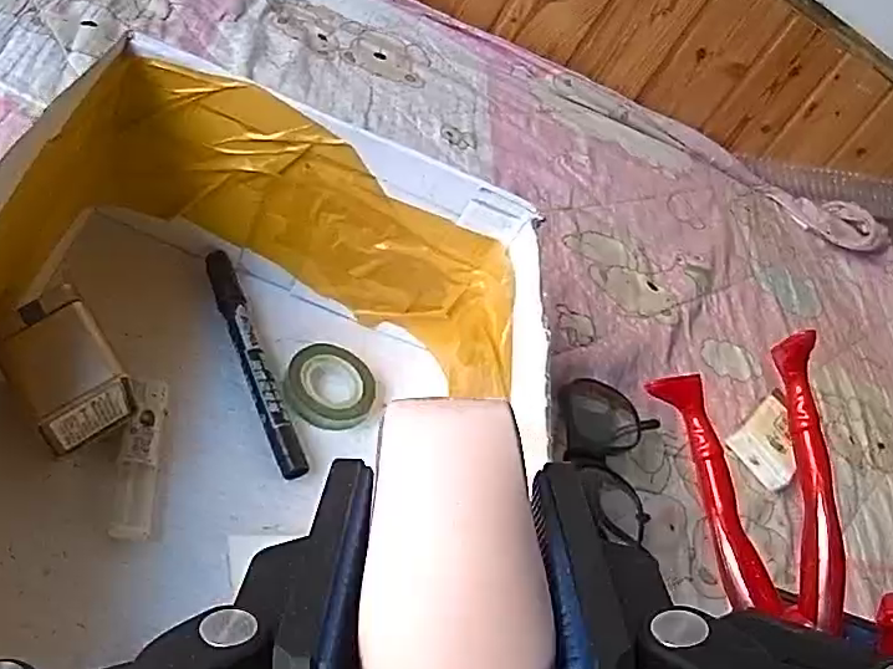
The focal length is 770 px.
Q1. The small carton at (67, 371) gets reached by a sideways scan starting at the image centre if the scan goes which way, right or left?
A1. left

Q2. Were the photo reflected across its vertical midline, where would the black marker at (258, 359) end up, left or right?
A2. right

